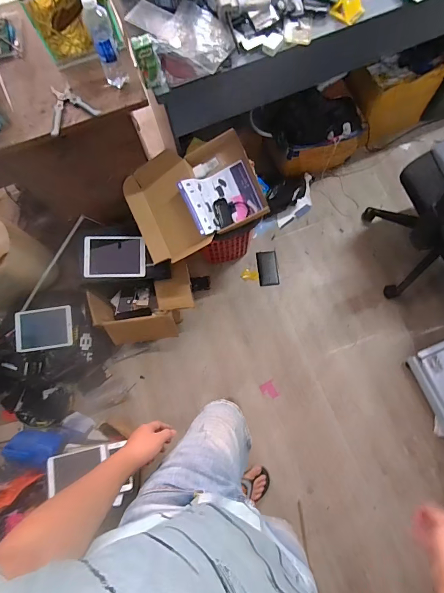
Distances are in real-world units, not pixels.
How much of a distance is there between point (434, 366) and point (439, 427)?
0.26 metres

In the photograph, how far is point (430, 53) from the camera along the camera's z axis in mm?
1419

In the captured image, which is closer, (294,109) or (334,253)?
(294,109)

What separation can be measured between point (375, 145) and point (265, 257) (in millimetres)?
795

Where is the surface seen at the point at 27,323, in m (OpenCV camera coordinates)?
(-0.786, 0.111, 1.360)

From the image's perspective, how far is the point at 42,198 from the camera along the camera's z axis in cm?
122.5

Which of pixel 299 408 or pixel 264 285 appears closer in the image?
pixel 299 408

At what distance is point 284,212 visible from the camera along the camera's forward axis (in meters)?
1.61

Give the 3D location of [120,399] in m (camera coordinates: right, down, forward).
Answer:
(-0.431, 0.440, 1.423)

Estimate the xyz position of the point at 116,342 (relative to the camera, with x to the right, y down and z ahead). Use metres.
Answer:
(-0.452, 0.198, 1.438)

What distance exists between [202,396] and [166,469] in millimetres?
846

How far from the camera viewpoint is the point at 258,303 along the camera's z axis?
5.025 ft

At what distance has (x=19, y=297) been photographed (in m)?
1.42

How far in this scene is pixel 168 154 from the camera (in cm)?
120.4

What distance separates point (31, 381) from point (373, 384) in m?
1.41

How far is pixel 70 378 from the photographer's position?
1.43m

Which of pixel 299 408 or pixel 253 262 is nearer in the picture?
pixel 299 408

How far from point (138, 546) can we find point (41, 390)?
132.4 cm

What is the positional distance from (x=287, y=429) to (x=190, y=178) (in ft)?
3.51

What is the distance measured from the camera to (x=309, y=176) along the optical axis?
63.27 inches

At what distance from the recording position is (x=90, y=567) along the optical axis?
9.12 inches
